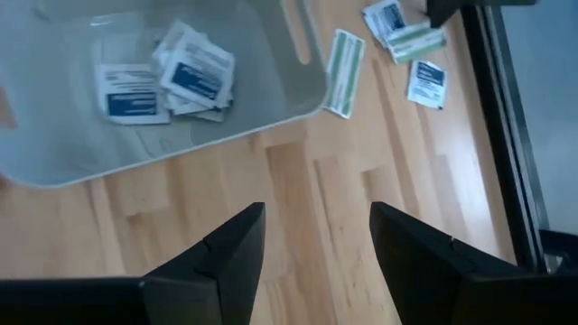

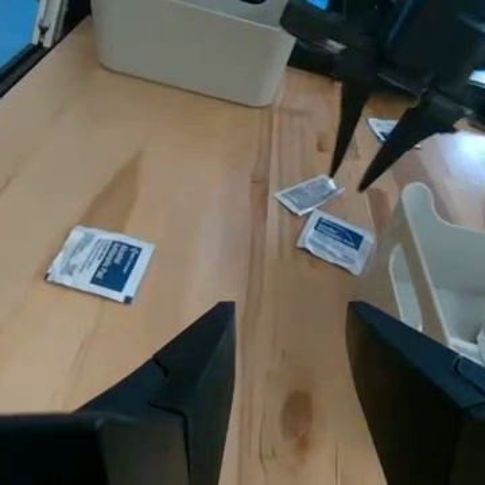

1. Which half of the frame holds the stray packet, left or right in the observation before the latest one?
right
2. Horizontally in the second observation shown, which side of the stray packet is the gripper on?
right
